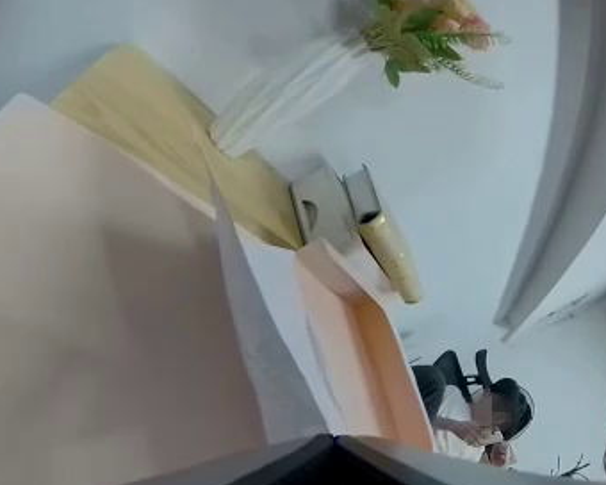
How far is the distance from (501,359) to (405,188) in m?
3.060

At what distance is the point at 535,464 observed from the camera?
1.628 meters

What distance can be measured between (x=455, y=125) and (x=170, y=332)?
0.600m

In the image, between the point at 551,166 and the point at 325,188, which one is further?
the point at 551,166

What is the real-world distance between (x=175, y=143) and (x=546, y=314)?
2894mm

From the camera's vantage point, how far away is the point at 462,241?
0.857 metres

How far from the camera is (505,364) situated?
236.1 centimetres

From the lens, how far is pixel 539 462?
1618 millimetres

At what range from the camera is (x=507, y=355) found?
2398 mm

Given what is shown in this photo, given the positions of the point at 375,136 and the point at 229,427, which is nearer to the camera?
the point at 229,427

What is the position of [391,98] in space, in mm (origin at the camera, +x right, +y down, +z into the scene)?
(145, -254, 443)

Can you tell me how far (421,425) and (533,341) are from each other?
10.853 ft

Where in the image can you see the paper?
(259, 323)

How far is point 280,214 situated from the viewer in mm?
424

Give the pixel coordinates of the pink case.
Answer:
(31, 373)

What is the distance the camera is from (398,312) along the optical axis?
126.1 centimetres

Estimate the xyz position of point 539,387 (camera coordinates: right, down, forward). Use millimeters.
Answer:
(2664, 1512, 2057)

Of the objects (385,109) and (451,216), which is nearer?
(385,109)

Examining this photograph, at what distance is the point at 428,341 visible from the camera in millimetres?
1979
